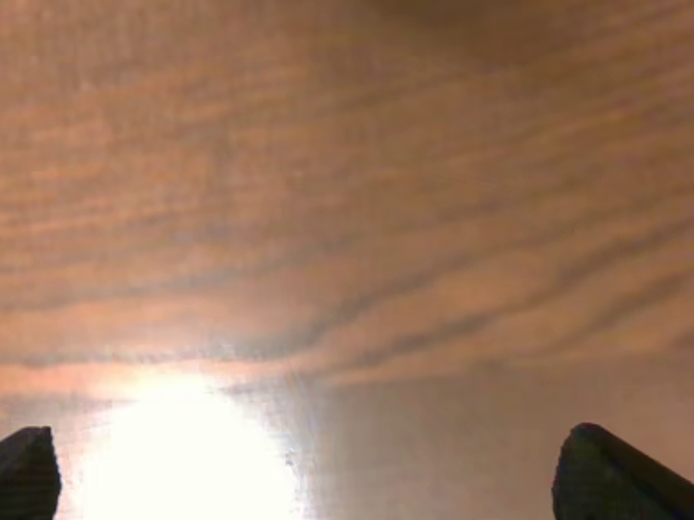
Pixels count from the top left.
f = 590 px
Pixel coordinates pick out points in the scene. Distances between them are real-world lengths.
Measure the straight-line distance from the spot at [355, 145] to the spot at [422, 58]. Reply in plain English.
Going straight from the spot at [355, 145] to the spot at [422, 58] covers 4.2 centimetres.
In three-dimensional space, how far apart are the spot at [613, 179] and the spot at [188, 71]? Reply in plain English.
The spot at [613, 179] and the spot at [188, 71] sit about 17.2 centimetres from each other.
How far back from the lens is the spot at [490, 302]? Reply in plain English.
In camera coordinates, the spot at [490, 302] has a depth of 24.5 centimetres.
